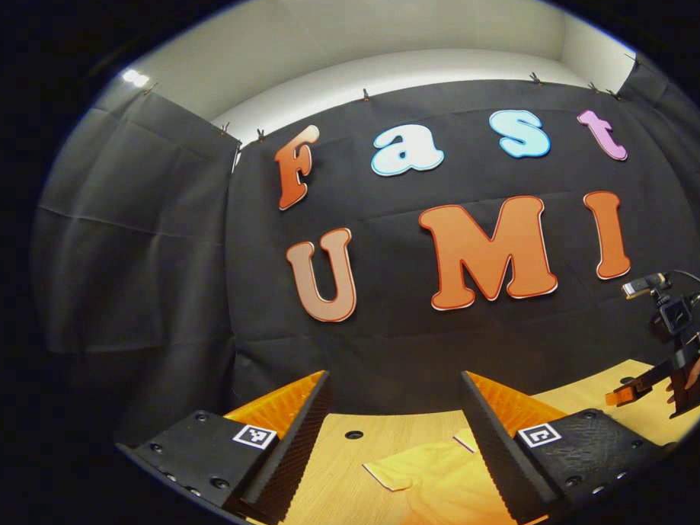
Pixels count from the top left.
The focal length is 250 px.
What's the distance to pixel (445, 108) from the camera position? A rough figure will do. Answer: ~70 cm
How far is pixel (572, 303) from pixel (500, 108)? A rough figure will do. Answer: ~84 cm
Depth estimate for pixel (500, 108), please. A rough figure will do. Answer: ~61 cm
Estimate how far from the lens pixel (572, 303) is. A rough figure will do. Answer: ~49 cm
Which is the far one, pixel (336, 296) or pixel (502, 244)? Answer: pixel (336, 296)
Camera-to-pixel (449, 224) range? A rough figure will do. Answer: ~64 cm
